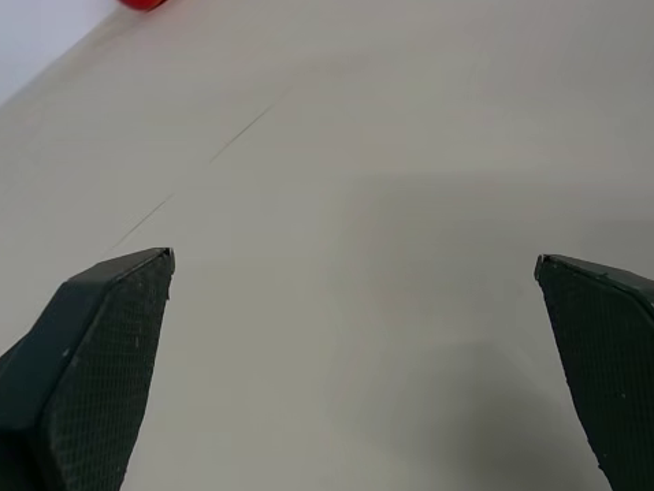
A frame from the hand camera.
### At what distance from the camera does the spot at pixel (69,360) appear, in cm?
Approximately 6.2 cm.

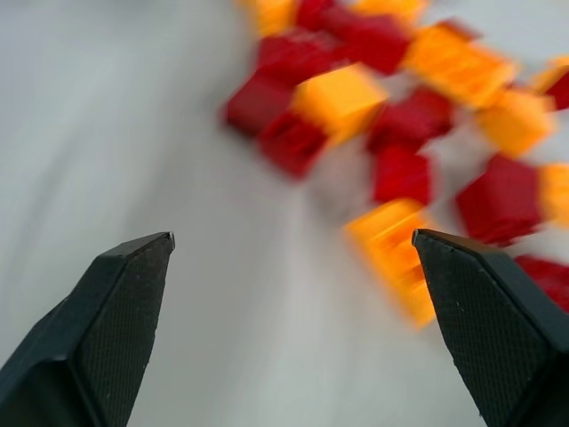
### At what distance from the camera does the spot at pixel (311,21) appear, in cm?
Approximately 23.5 cm.

